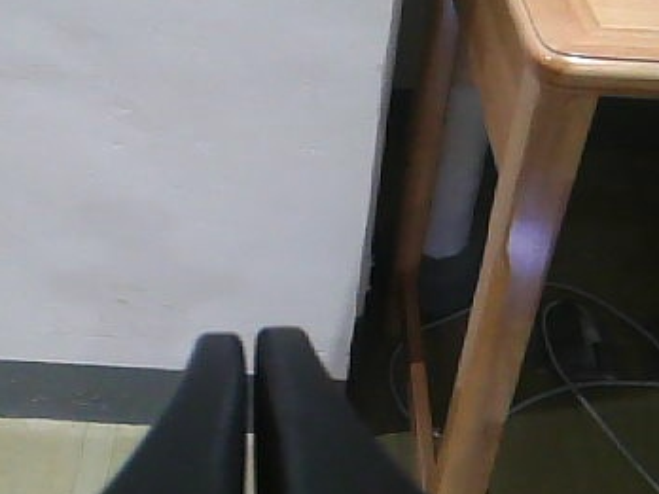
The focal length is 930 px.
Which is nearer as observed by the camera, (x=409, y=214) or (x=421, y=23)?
(x=421, y=23)

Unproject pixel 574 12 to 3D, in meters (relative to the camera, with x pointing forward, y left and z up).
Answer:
(0.617, -0.159, 0.153)

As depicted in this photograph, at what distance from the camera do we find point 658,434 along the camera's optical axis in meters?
1.334

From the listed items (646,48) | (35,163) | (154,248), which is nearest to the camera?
(646,48)

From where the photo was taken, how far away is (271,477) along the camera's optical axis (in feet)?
0.320

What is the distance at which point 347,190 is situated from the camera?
1000 mm

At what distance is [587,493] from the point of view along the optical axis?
125.3cm

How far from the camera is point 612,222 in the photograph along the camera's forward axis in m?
1.669

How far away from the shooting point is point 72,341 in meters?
1.151

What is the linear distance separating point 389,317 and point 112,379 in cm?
42.5

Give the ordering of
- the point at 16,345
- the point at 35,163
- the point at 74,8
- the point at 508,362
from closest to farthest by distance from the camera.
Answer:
the point at 508,362 → the point at 74,8 → the point at 35,163 → the point at 16,345

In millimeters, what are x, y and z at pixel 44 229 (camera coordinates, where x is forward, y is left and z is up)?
(1032, 318, 18)

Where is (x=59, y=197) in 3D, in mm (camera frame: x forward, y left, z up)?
(1003, 293, 52)

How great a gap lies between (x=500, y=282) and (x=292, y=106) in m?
0.312

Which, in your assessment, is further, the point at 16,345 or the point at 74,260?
the point at 16,345

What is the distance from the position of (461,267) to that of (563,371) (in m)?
0.201

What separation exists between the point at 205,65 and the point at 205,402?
0.829m

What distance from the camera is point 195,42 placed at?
0.881 metres

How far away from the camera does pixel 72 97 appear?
919 mm

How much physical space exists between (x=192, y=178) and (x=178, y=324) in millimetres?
224

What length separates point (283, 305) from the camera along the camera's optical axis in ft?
3.656

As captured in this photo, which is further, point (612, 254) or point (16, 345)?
point (612, 254)

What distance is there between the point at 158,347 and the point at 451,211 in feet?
1.535
